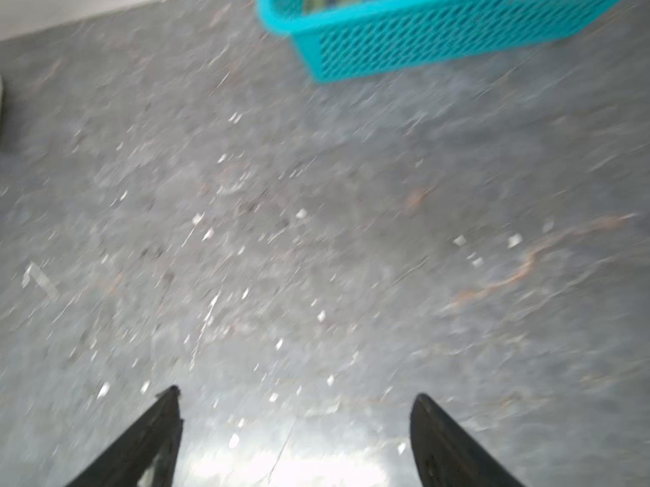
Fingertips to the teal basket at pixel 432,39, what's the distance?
about 325 mm
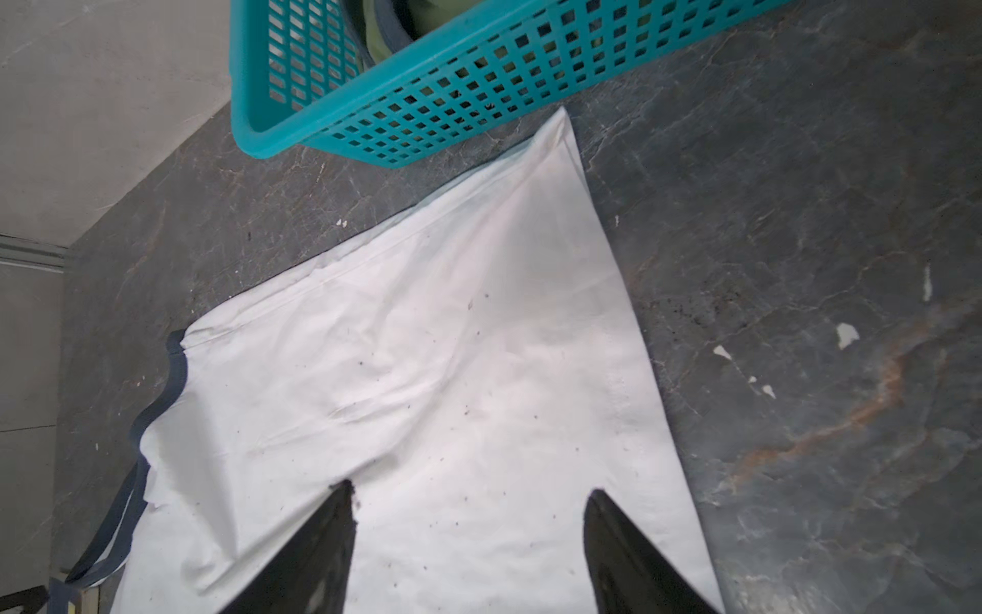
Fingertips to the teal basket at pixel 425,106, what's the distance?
about 191 mm
